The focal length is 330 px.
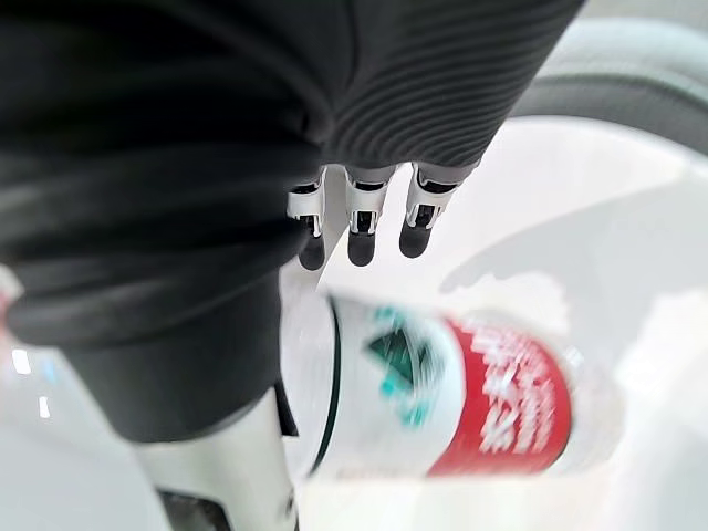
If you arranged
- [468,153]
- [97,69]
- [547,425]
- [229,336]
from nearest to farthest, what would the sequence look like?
1. [97,69]
2. [229,336]
3. [468,153]
4. [547,425]

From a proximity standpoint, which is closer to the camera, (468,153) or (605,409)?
(468,153)

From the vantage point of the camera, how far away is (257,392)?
62 millimetres

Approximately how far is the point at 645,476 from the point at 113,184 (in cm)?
19.2

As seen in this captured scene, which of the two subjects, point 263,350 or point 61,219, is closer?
point 61,219

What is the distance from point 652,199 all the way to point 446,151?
4.24 inches

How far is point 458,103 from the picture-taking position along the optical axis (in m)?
0.06

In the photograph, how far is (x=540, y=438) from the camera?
119 millimetres

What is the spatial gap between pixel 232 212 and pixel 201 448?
4.3cm

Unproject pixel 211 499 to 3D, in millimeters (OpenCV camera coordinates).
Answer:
(-25, 42, 64)

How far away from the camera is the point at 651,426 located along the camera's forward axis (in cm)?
13.0

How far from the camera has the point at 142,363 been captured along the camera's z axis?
0.168 ft

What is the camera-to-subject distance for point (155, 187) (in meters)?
0.04

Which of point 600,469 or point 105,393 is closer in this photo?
point 105,393

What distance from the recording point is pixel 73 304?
46 millimetres

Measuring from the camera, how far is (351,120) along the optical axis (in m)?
0.06

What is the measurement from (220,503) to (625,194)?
0.18m

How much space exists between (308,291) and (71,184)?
0.318ft

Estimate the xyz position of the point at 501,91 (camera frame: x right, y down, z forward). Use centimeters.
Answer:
(2.9, -3.5, 6.2)

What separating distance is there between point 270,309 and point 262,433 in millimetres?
25

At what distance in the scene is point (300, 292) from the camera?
13.5 centimetres

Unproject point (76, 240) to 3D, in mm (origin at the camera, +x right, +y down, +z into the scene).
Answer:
(-33, -5, 42)

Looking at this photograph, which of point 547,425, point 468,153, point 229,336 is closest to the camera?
point 229,336
